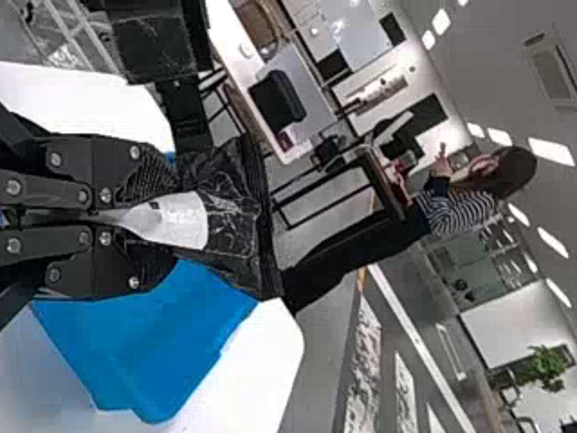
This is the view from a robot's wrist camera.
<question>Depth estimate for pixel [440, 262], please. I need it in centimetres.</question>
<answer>713.6 cm</answer>
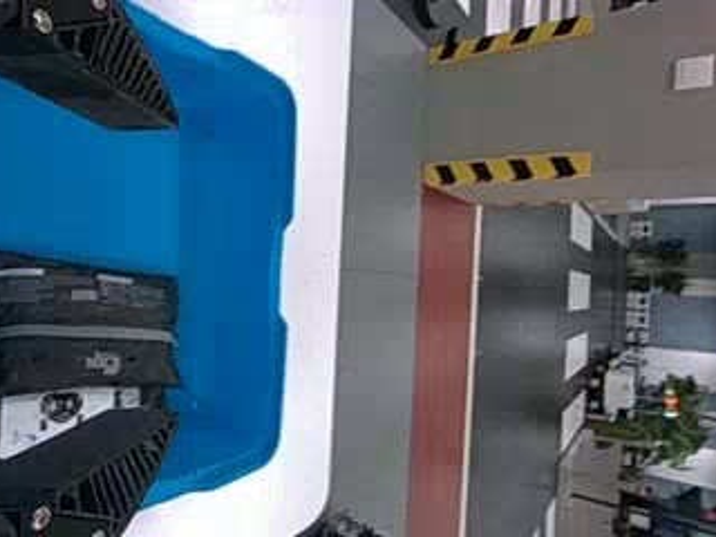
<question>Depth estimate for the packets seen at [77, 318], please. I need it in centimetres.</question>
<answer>30.5 cm</answer>
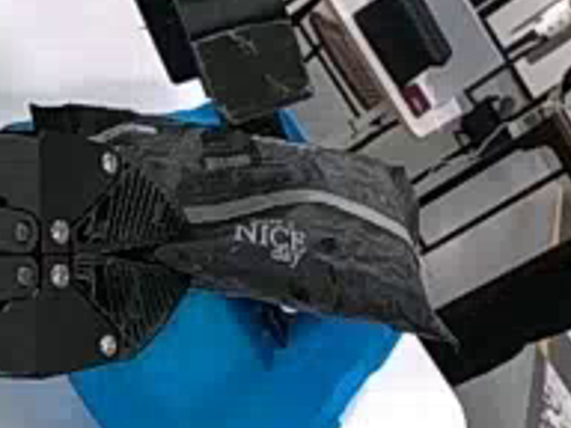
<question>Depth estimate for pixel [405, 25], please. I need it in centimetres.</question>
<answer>143.3 cm</answer>
